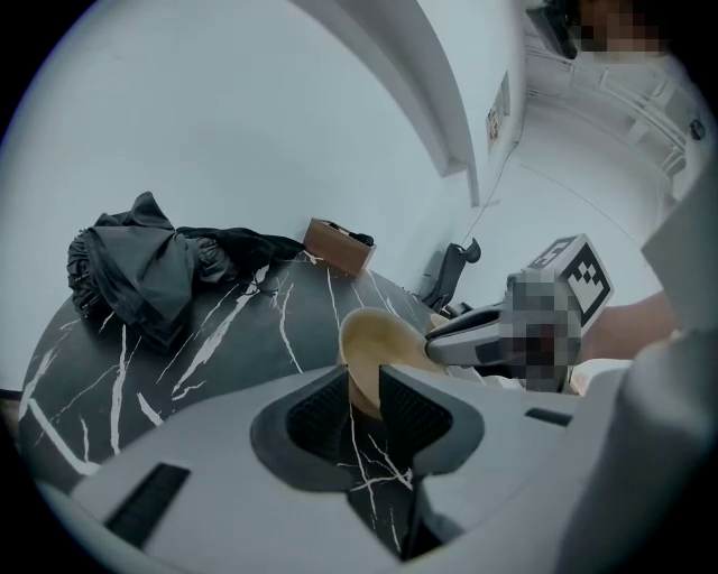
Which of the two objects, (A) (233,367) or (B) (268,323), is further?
(B) (268,323)

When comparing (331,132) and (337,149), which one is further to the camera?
(337,149)

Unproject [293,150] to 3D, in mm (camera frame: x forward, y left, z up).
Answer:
(351, 173, 343)

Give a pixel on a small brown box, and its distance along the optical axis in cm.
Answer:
[338,244], 47.1 cm

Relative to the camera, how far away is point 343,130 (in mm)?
395

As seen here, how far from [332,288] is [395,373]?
0.931ft

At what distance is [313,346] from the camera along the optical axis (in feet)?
0.673

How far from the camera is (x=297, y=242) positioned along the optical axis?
1.571 feet

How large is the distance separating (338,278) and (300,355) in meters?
0.260

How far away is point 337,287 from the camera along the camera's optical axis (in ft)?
1.237

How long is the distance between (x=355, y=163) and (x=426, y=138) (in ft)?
1.482

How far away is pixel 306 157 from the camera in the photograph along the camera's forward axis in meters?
0.385

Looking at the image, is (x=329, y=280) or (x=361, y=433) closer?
(x=361, y=433)

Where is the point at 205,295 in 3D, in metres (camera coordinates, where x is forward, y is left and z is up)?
(0.176, 0.203, -0.015)

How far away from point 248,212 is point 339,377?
1.505 ft

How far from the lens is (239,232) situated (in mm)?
238

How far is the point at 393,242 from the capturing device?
952 mm

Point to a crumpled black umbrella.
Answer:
[147, 269]

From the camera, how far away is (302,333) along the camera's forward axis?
0.708ft
